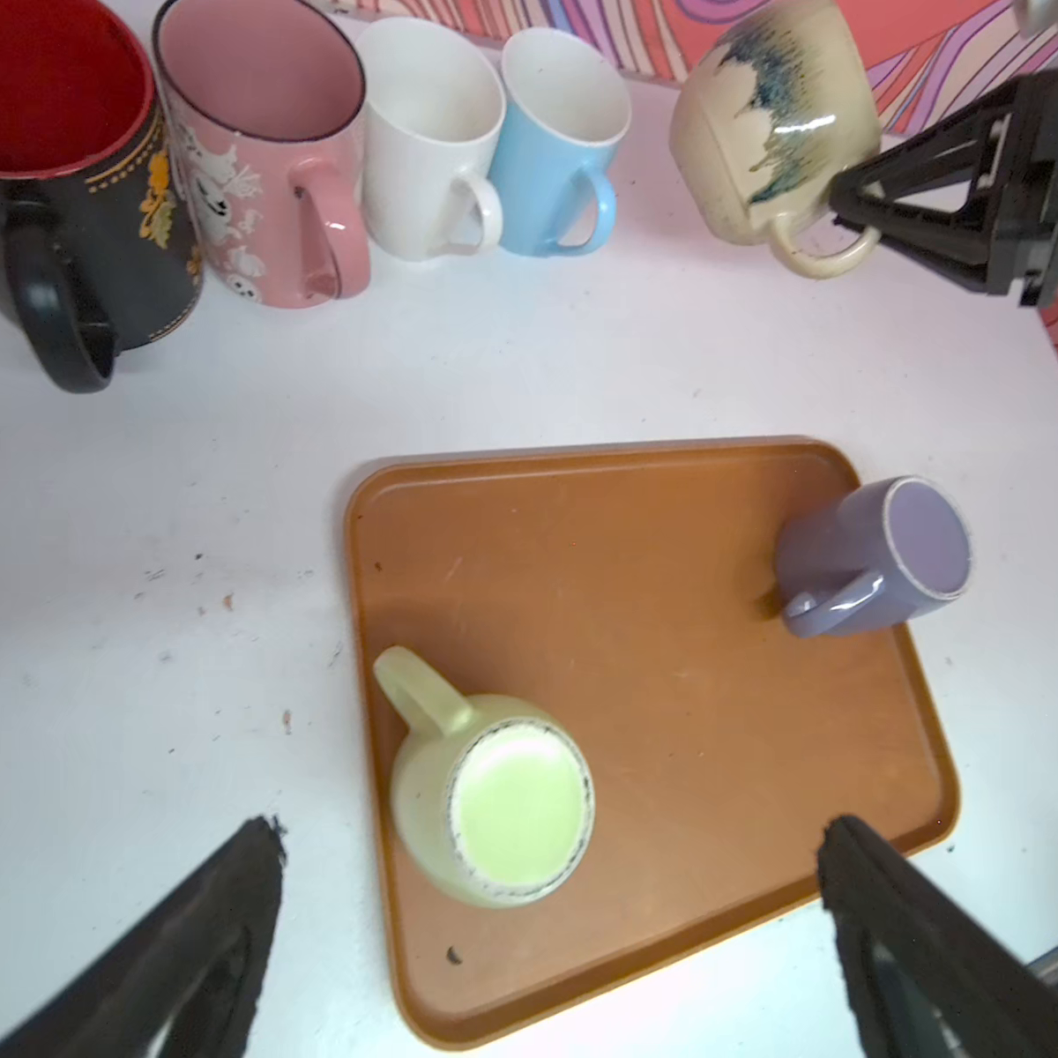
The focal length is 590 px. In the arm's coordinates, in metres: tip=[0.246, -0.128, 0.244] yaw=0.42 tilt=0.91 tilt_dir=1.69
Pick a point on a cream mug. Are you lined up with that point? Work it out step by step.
Cream mug: pixel (773, 119)
Where the gripper would land if it went straight down: (405, 808)
Offset right in the image: about 0.127 m
Offset up in the image: about 0.280 m
Image right, in the arm's axes = (cos(yaw), sin(yaw)) = (cos(0.42), sin(0.42)) = (0.913, 0.408)
Image up, in the arm's axes = (-sin(yaw), cos(yaw)) = (-0.408, 0.913)
Move = offset right * image right + offset up * image up = 0.127 * (0.913, 0.408) + 0.280 * (-0.408, 0.913) = (0.002, 0.307) m
New position = tip + move = (0.246, -0.128) + (0.002, 0.307) = (0.248, 0.179) m
Distance to move = sqrt(0.002^2 + 0.307^2) = 0.307 m
Lined up (within 0.02 m)? 0.307 >= 0.02, so no
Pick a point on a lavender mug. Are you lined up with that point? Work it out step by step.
Lavender mug: pixel (874, 560)
Where the gripper would land if it went straight down: (405, 808)
Offset right in the image: about 0.257 m
Offset up in the image: about 0.122 m
Image right, in the arm's axes = (cos(yaw), sin(yaw)) = (cos(0.42), sin(0.42)) = (0.913, 0.408)
Image up, in the arm's axes = (-sin(yaw), cos(yaw)) = (-0.408, 0.913)
Move = offset right * image right + offset up * image up = 0.257 * (0.913, 0.408) + 0.122 * (-0.408, 0.913) = (0.185, 0.216) m
New position = tip + move = (0.246, -0.128) + (0.185, 0.216) = (0.431, 0.088) m
Distance to move = sqrt(0.185^2 + 0.216^2) = 0.284 m
Lined up (within 0.02 m)? 0.284 >= 0.02, so no
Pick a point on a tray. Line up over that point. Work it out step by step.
Tray: pixel (568, 575)
Where the gripper would land if it went straight down: (405, 808)
Offset right in the image: about 0.095 m
Offset up in the image: about 0.119 m
Image right, in the arm's axes = (cos(yaw), sin(yaw)) = (cos(0.42), sin(0.42)) = (0.913, 0.408)
Image up, in the arm's axes = (-sin(yaw), cos(yaw)) = (-0.408, 0.913)
Move = offset right * image right + offset up * image up = 0.095 * (0.913, 0.408) + 0.119 * (-0.408, 0.913) = (0.038, 0.147) m
New position = tip + move = (0.246, -0.128) + (0.038, 0.147) = (0.284, 0.019) m
Distance to move = sqrt(0.038^2 + 0.147^2) = 0.152 m
Lined up to begin with (within 0.02 m)? 0.152 >= 0.02, so no
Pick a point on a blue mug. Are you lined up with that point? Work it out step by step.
Blue mug: pixel (585, 85)
Where the gripper would land if it went straight down: (405, 808)
Offset right in the image: about 0.070 m
Offset up in the image: about 0.387 m
Image right, in the arm's axes = (cos(yaw), sin(yaw)) = (cos(0.42), sin(0.42)) = (0.913, 0.408)
Image up, in the arm's axes = (-sin(yaw), cos(yaw)) = (-0.408, 0.913)
Move = offset right * image right + offset up * image up = 0.070 * (0.913, 0.408) + 0.387 * (-0.408, 0.913) = (-0.094, 0.382) m
New position = tip + move = (0.246, -0.128) + (-0.094, 0.382) = (0.152, 0.254) m
Distance to move = sqrt((-0.094)^2 + 0.382^2) = 0.393 m
Lined up (within 0.02 m)? 0.393 >= 0.02, so no
